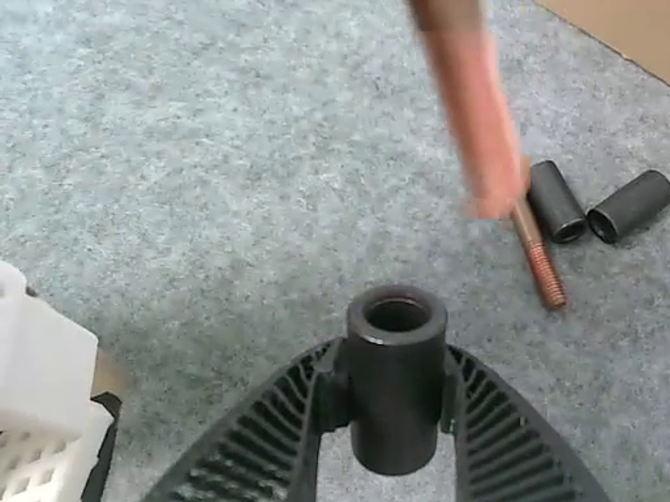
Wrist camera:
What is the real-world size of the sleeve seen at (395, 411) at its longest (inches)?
1.6 inches
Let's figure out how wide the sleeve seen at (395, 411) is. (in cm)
2.5 centimetres
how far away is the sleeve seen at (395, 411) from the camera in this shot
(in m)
0.117 metres
